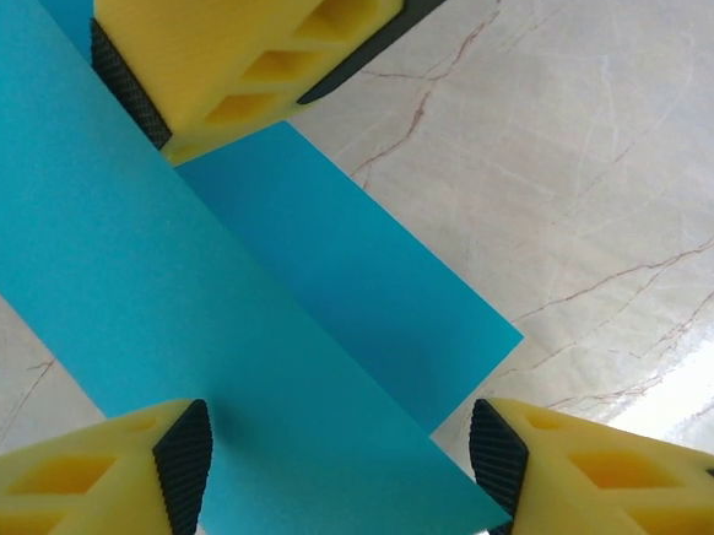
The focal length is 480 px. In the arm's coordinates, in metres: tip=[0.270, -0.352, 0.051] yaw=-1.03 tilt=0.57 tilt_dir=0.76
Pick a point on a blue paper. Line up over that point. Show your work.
Blue paper: pixel (400, 313)
Going straight down, the gripper lands at: (356, 390)
Gap right in the image ≈ 0.012 m
Gap up in the image ≈ 0.020 m
Image right, in the arm's axes = (cos(yaw), sin(yaw)) = (cos(-1.03), sin(-1.03)) = (0.515, -0.857)
Image up, in the arm's axes = (-sin(yaw), cos(yaw)) = (0.857, 0.515)
Move = gap right × image right + gap up × image up = 0.012 × (0.515, -0.857) + 0.020 × (0.857, 0.515) = (0.023, 0.000) m
Goal = tip + move = (0.270, -0.352) + (0.023, 0.000) = (0.293, -0.352) m
Length of the move = √(0.023² + 0.000²) = 0.023 m
Lined up before moving (within 0.02 m)? 0.023 ≥ 0.02, so no
